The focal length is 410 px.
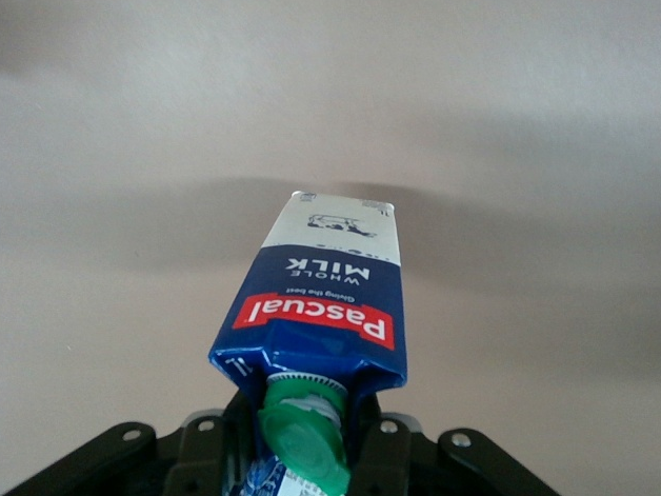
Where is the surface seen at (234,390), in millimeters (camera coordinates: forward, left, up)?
(485, 115, -170)

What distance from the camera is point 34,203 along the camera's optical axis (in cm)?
41.1

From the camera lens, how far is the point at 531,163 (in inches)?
15.02

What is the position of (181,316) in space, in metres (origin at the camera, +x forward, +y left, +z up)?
(0.452, 0.165, -0.076)

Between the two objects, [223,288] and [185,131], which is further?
[223,288]

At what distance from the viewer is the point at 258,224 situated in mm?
412

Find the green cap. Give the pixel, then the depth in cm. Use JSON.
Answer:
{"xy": [305, 444], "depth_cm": 12.1}

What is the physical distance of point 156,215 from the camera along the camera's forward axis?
41.1 centimetres

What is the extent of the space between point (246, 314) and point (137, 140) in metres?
0.314

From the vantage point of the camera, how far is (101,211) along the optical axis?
41.1 centimetres

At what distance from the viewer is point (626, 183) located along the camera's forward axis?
0.385m

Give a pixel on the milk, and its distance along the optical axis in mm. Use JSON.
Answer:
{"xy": [332, 302], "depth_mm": 149}

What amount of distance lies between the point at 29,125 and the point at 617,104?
21.24 inches

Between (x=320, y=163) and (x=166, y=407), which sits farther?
(x=166, y=407)

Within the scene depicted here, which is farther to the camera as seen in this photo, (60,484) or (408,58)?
(408,58)

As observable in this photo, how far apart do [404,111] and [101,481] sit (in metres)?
0.349

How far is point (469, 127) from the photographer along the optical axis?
372 mm

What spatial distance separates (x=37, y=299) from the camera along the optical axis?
45.0cm

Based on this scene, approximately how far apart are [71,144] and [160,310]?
18.7 cm
